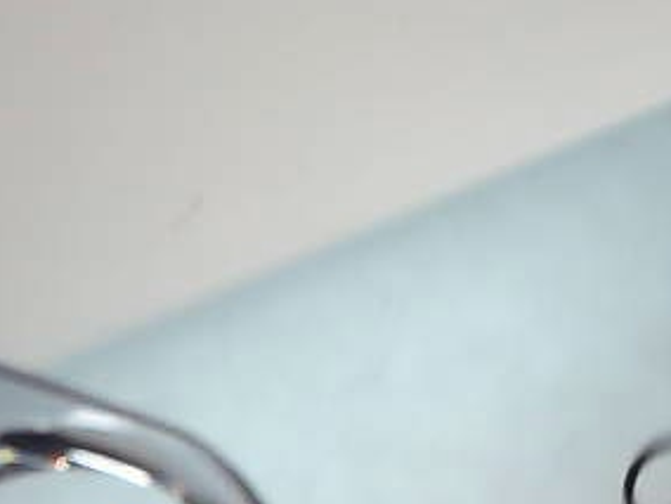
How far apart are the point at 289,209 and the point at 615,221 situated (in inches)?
3.92

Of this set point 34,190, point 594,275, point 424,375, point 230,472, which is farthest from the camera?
point 34,190

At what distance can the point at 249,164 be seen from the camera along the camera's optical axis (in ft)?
1.14

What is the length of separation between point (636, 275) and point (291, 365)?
105mm

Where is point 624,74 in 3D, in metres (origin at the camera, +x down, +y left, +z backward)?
(-0.068, -0.111, -0.410)

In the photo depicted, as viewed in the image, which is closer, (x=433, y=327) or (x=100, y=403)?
(x=100, y=403)

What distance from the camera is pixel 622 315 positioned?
0.29m

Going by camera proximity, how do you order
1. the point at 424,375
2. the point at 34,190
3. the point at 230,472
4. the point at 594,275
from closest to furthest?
the point at 230,472
the point at 424,375
the point at 594,275
the point at 34,190

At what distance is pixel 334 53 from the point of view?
39.7cm

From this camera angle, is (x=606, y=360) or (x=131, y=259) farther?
(x=131, y=259)

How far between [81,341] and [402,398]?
0.09 m

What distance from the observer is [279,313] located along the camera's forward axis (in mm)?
274

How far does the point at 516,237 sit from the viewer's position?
304 millimetres

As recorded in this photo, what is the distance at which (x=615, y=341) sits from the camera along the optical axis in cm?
28.0

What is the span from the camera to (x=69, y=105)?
0.36 m

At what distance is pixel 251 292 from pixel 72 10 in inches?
6.70

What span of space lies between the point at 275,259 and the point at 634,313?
10.5 cm

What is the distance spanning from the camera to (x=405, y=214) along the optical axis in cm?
30.8

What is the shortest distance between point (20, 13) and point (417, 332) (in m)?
0.21

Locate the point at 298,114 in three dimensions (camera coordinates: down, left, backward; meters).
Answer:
(-0.047, 0.012, -0.369)

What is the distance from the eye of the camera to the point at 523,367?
0.27 metres

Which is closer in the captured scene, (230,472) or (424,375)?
(230,472)

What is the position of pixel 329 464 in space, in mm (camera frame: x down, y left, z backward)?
(48, 1, -243)
